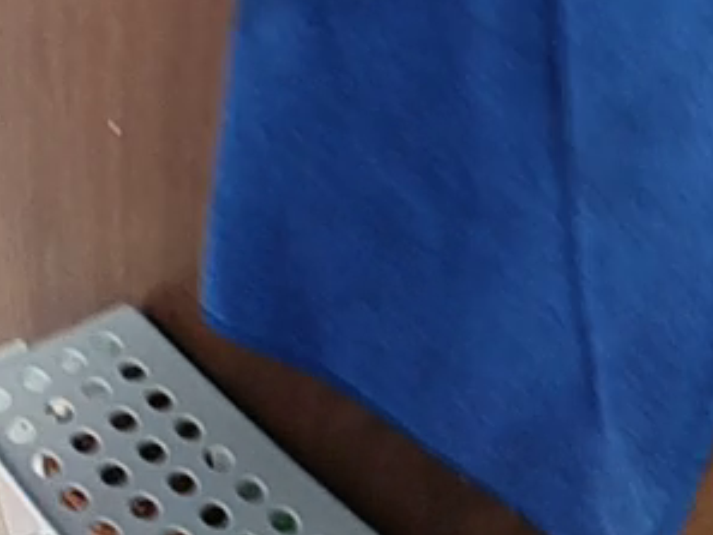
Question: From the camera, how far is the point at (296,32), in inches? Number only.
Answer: 7.3

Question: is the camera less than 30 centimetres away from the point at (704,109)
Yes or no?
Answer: Yes.

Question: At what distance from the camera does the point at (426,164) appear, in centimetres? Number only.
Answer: 17.7

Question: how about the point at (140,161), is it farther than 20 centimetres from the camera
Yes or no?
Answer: Yes.

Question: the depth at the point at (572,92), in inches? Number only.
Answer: 5.7

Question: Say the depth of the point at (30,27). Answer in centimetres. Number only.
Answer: 28.8

